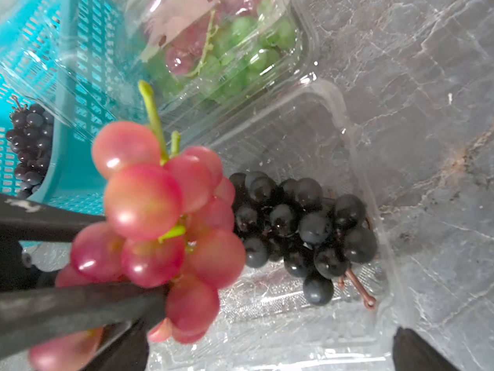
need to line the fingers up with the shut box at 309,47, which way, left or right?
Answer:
The answer is right.
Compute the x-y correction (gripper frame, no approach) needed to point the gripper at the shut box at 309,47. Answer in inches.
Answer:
Aligning the claw with the shut box at 309,47 in the tool frame takes 1.1 in right and 3.5 in up.
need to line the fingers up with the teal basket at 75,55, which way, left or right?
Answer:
The answer is left.
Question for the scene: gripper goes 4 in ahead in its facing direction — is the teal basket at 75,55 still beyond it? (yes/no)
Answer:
yes
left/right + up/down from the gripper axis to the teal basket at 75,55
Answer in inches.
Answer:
The gripper should go 6.3 in left and 3.3 in up.
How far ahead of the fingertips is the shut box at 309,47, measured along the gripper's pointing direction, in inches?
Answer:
I'd say 7.2 in.
